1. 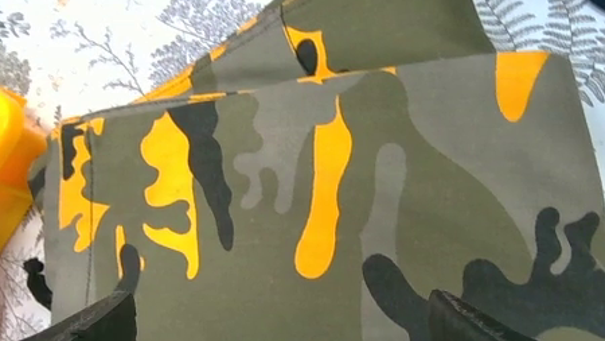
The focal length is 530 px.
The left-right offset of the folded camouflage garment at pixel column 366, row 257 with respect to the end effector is 37 millimeters right.
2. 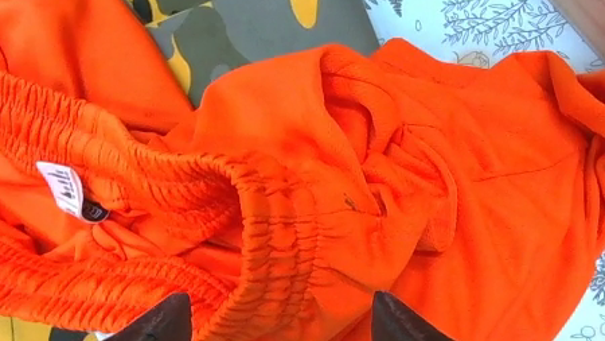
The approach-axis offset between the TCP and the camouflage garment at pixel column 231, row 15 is 204 millimeters.
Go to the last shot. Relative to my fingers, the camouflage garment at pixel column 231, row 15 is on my left.
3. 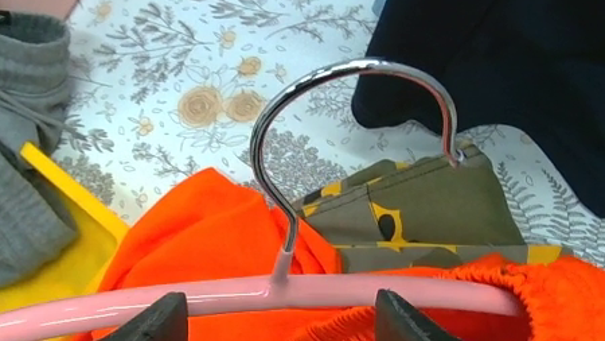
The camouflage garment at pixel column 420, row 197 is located 227 millimeters from the end effector's fingertips.
